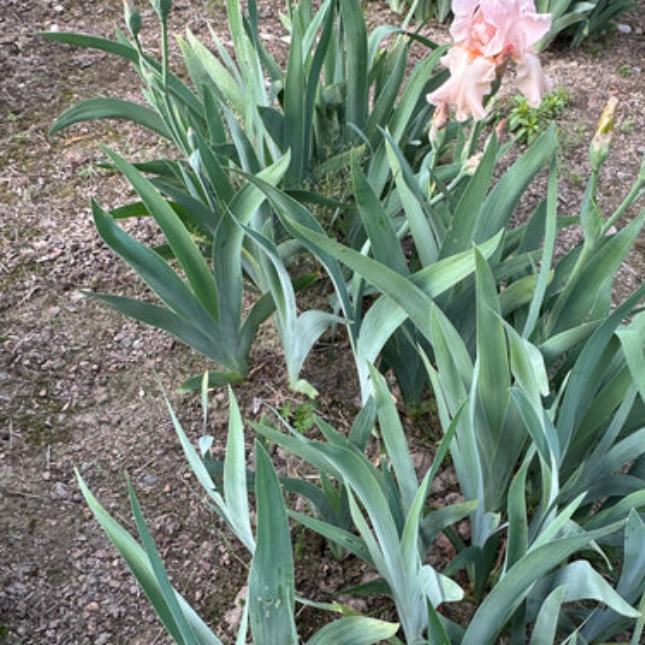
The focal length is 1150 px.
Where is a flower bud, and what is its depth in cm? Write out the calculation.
Location: (602, 135)
Edge pixels: (594, 169), (614, 95)
Size in pixels = √((614 − 594)² + (169 − 95)²) = 77 px
Actual size ≈ 6.5 cm
Distance from the camera = focal length × actual size ÷ size in pixels = 1150 × 6.5 ÷ 77 = 97.1 cm
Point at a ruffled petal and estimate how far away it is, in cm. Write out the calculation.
Location: (465, 85)
Edge pixels: (454, 116), (473, 55)
Size in pixels = √((473 − 454)² + (116 − 55)²) = 64 px
Actual size ≈ 5.6 cm
Distance from the camera = focal length × actual size ÷ size in pixels = 1150 × 5.6 ÷ 64 = 100.6 cm
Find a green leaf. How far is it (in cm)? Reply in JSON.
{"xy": [270, 582], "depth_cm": 88.5}
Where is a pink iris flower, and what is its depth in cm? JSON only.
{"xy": [492, 45], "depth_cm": 99.4}
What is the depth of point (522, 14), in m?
0.982
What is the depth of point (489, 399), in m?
1.054
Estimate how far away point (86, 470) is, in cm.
127.5
